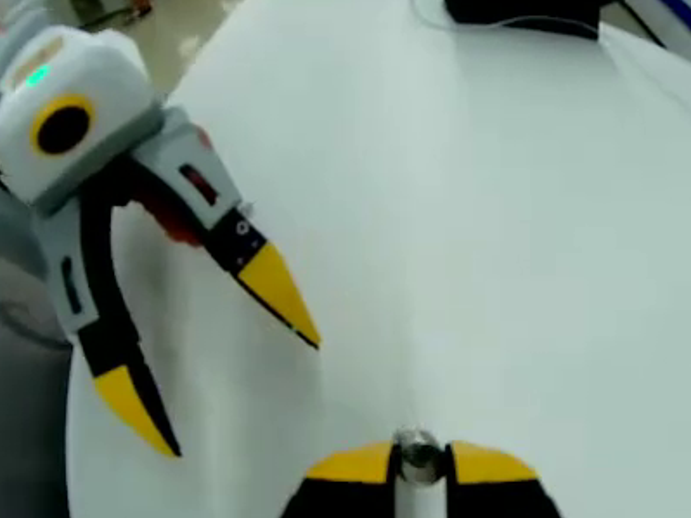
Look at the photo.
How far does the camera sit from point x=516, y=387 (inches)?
7.3
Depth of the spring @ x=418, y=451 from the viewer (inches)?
4.4
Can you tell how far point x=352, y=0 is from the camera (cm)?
39.0
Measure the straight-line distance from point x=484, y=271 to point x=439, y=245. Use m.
0.034
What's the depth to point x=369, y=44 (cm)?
33.7
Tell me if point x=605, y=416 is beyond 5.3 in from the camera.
yes
